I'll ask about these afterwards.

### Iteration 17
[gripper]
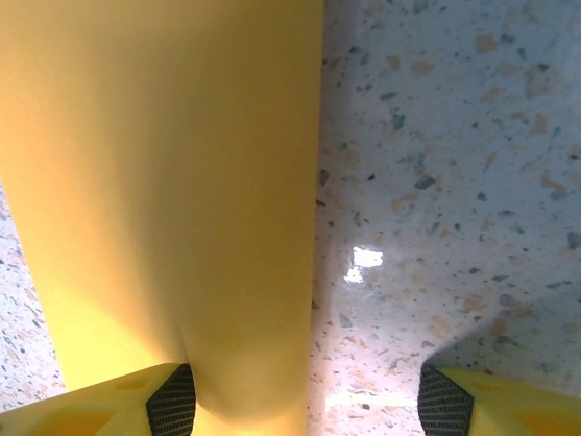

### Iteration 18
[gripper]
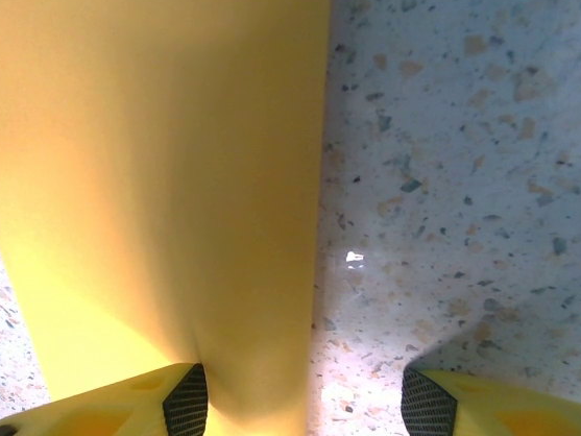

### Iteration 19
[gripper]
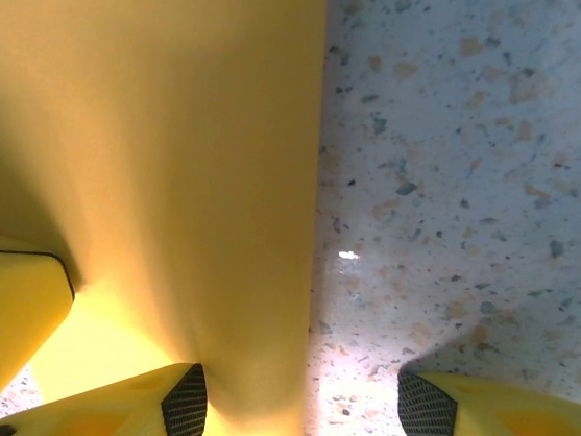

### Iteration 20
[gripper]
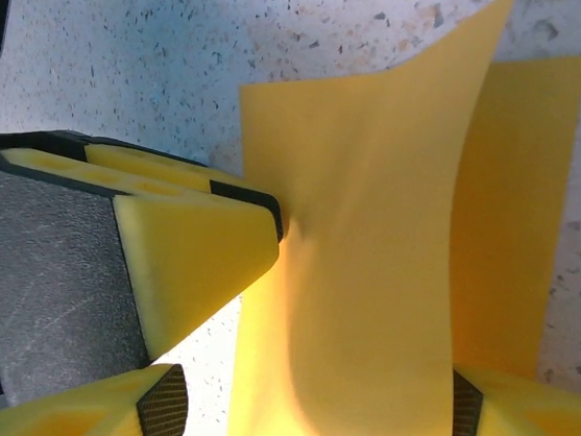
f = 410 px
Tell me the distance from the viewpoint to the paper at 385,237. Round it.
Depth: 10 centimeters.
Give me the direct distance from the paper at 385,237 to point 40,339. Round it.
8 centimeters or so.
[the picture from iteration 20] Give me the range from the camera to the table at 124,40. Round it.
18 centimeters from the camera.
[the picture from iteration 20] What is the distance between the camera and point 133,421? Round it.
Close to 7 centimeters.
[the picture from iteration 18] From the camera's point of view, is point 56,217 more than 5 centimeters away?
Yes
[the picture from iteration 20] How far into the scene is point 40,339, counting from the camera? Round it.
It's roughly 8 centimeters from the lens.
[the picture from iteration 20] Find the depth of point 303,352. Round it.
I'd estimate 12 centimeters.
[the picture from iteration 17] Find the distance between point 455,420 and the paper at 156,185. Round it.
I get 7 centimeters.
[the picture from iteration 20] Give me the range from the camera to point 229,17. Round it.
The camera is 13 centimeters from point 229,17.
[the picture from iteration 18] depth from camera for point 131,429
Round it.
Around 6 centimeters.
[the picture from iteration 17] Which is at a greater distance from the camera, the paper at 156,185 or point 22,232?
Point 22,232 is further.
